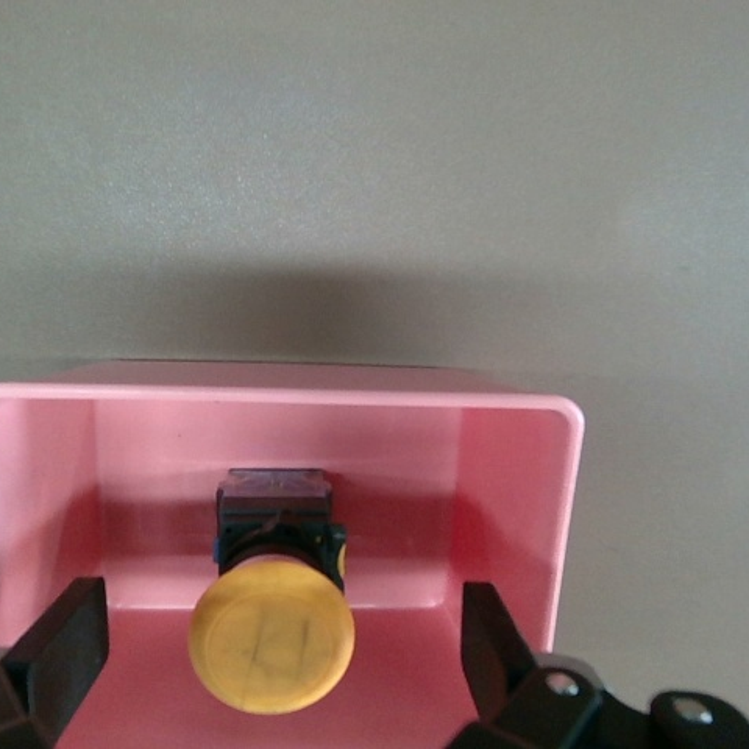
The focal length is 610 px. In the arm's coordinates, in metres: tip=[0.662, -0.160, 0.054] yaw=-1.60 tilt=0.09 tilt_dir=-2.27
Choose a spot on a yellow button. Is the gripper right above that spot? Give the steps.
Yellow button: at (272, 637)
Spot straight below the gripper: (290, 596)
Gap right in the image ~ -0.004 m
Gap up in the image ~ 0.005 m (as if seen from straight overhead; perspective puts the point's pixel below the landing spot)
Image right, in the arm's axes = (cos(yaw), sin(yaw)) = (cos(-1.60), sin(-1.60)) = (-0.029, -1.000)
Image up, in the arm's axes = (-sin(yaw), cos(yaw)) = (1.000, -0.029)
Move = gap right * image right + gap up * image up = -0.004 * (-0.029, -1.000) + 0.005 * (1.000, -0.029) = (0.005, 0.004) m
New position = tip + move = (0.662, -0.160) + (0.005, 0.004) = (0.667, -0.156) m
Distance to move = sqrt(0.005**2 + 0.004**2) = 0.006 m
Lined up (within 0.02 m)? 0.006 < 0.02, so yes
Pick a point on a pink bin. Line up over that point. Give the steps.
Pink bin: at (262, 397)
Spot straight below the gripper: (290, 596)
Gap right in the image ~ -0.005 m
Gap up in the image ~ 0.058 m
Image right, in the arm's axes = (cos(yaw), sin(yaw)) = (cos(-1.60), sin(-1.60)) = (-0.029, -1.000)
Image up, in the arm's axes = (-sin(yaw), cos(yaw)) = (1.000, -0.029)
Move = gap right * image right + gap up * image up = -0.005 * (-0.029, -1.000) + 0.058 * (1.000, -0.029) = (0.058, 0.003) m
New position = tip + move = (0.662, -0.160) + (0.058, 0.003) = (0.720, -0.157) m
Distance to move = sqrt(0.058**2 + 0.003**2) = 0.058 m
Lined up to begin with (within 0.02 m)? 0.058 >= 0.02, so no
